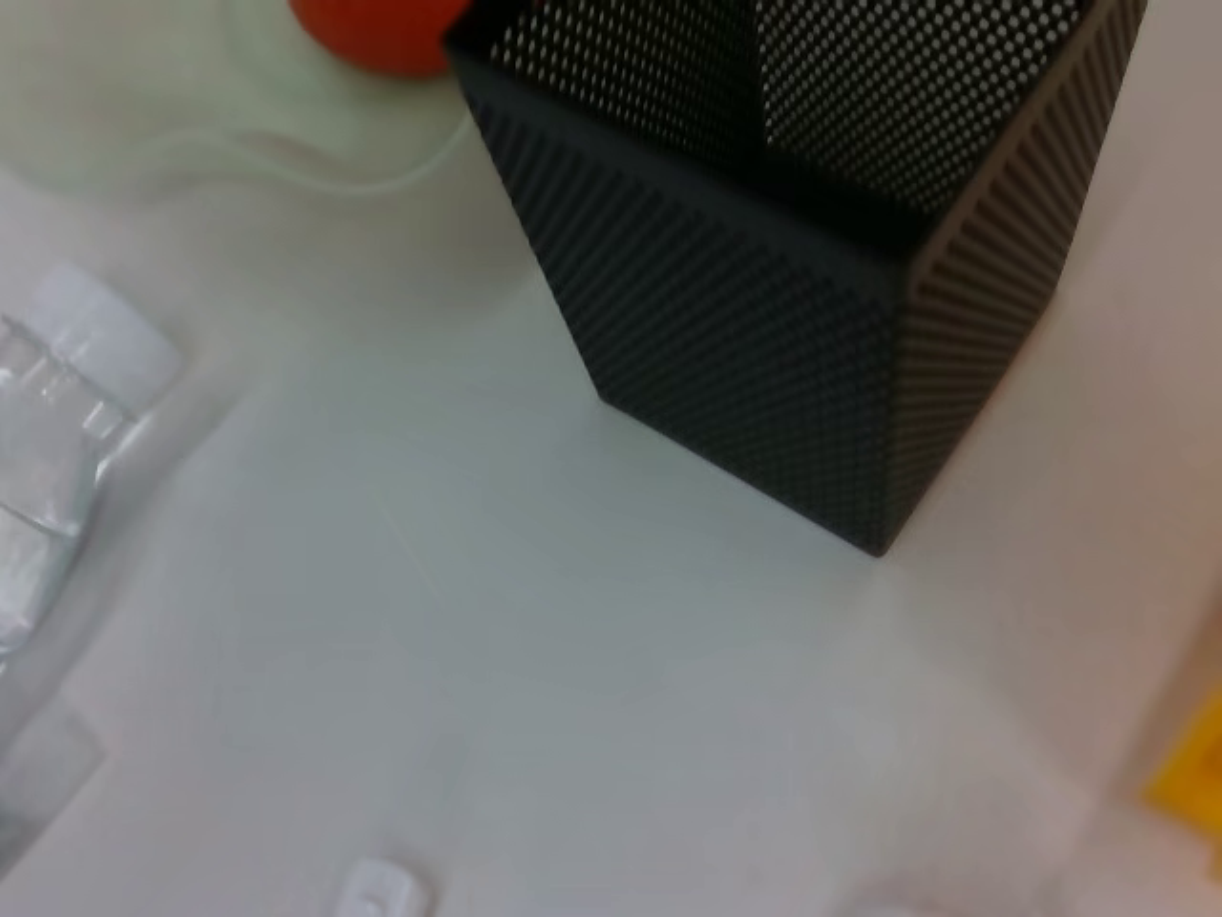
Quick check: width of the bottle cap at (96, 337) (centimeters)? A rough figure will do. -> around 2 centimeters
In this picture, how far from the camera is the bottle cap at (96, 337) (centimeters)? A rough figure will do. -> around 29 centimeters
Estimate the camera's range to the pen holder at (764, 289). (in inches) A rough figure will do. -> around 7 inches
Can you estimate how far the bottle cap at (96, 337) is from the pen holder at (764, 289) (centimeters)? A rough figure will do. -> around 20 centimeters
